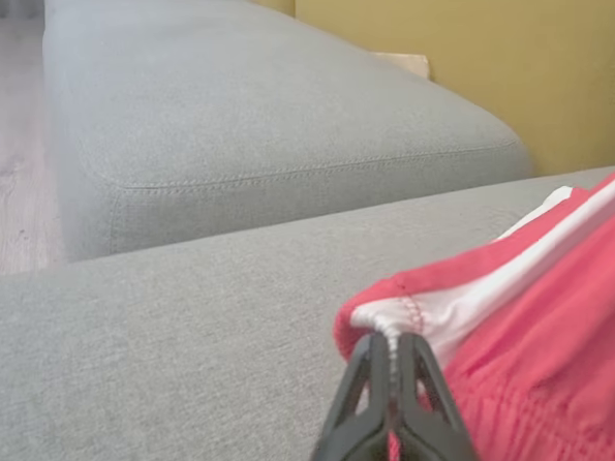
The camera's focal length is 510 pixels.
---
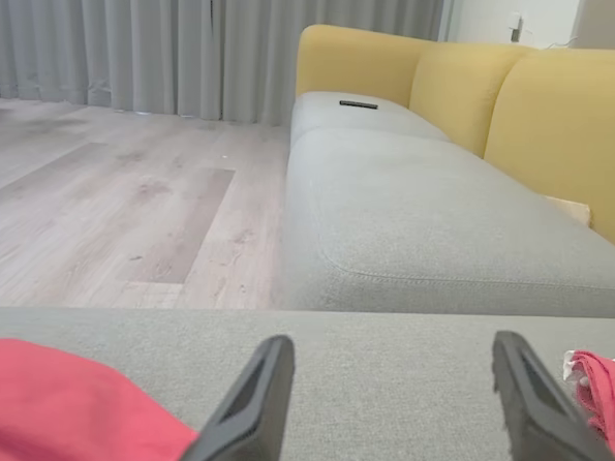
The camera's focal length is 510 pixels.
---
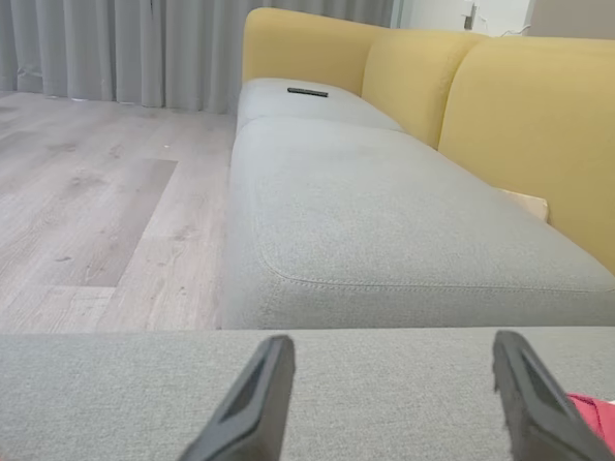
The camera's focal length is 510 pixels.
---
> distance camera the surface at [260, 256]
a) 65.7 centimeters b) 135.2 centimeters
a) 65.7 centimeters
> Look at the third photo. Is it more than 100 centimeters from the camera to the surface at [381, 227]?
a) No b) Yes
a) No
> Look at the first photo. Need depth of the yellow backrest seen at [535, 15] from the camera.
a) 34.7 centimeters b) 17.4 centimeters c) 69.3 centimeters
c) 69.3 centimeters
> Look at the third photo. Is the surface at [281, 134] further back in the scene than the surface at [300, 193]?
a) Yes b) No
a) Yes
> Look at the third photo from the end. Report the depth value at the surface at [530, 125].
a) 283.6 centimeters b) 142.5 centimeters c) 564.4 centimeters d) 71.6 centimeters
d) 71.6 centimeters
